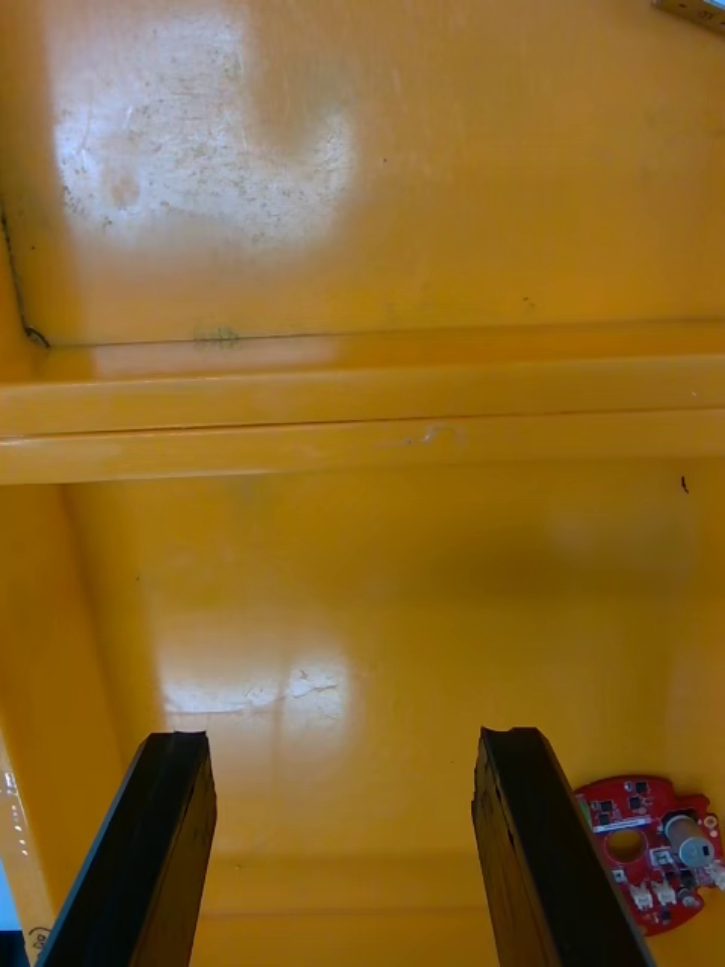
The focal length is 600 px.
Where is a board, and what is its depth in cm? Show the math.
Location: (654, 868)
Endpoints: (633, 775), (693, 916)
Apparent span = √((693 − 633)² + (916 − 775)²) = 153 px
True span ≈ 7.9 cm
Depth = focal length × true span / apparent span = 600 × 7.9 / 153 = 31.0 cm
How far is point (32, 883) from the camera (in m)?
0.247
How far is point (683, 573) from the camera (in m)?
0.255
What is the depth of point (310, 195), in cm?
21.4
